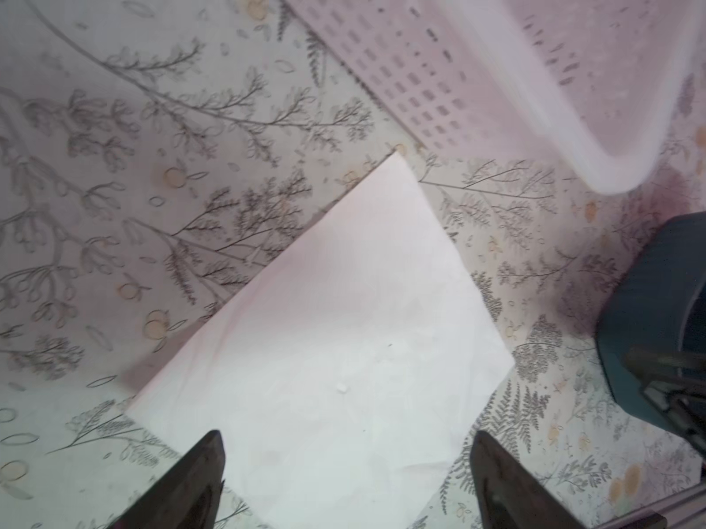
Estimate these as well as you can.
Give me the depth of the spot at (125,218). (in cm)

around 13.5 cm

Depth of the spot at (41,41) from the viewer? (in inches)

around 4.8 in

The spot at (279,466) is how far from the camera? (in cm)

around 16.7 cm

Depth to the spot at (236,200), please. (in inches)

around 6.1 in

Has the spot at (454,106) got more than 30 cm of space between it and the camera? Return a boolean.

false

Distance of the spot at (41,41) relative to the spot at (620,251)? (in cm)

around 47.8 cm

